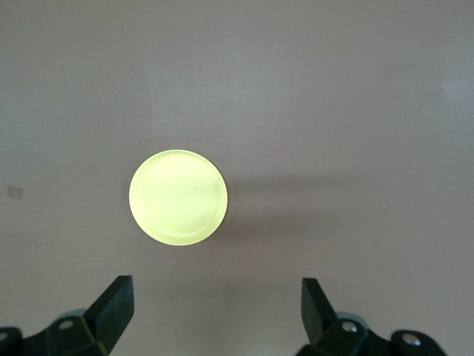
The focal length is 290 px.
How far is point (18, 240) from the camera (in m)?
0.567
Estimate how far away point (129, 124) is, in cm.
53.9
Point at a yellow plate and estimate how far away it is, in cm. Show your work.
Location: (178, 192)
Edge pixels: (129, 197), (227, 197)
Size in the image = 227 - 129 = 98 px
Physical size ≈ 18.7 cm
Depth = focal length * physical size / size in the image = 290 * 18.7 / 98 = 55.3 cm
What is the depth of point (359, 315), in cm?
59.3
